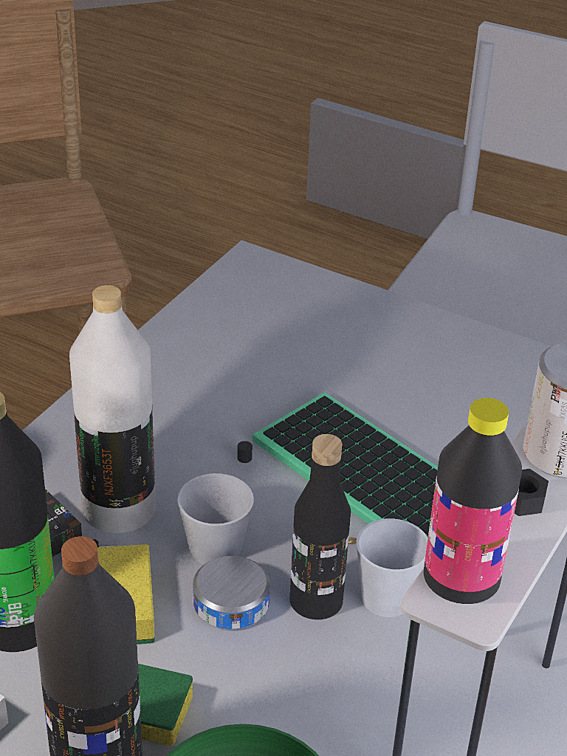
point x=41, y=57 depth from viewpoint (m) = 2.5
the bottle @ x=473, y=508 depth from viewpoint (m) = 1.1
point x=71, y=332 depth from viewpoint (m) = 3.1
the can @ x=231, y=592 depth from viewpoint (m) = 1.5
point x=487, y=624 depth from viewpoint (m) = 1.1
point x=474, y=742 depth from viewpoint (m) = 1.2
